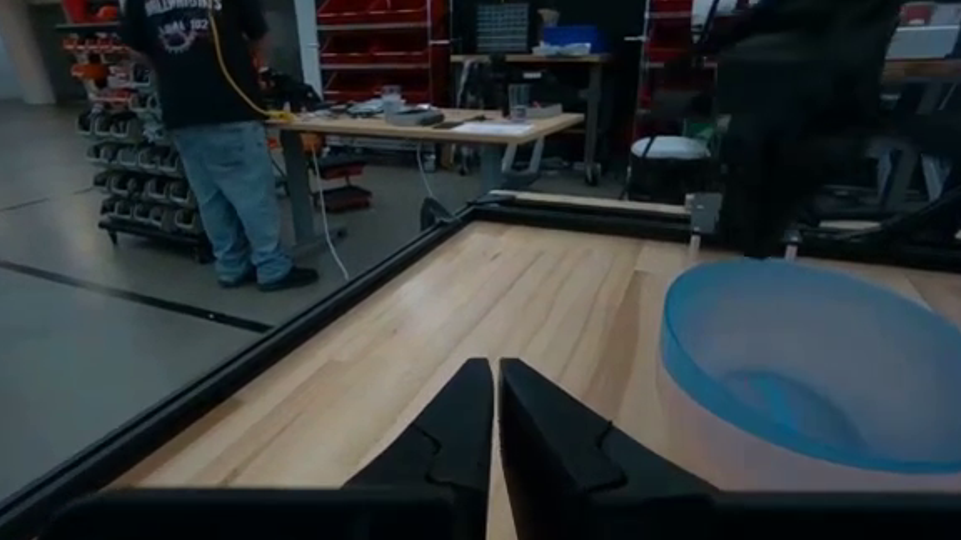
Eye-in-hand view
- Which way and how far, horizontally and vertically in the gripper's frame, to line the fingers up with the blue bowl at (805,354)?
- 23.0 cm right / 10.9 cm down.
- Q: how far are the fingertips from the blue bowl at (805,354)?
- Roughly 34.7 cm.
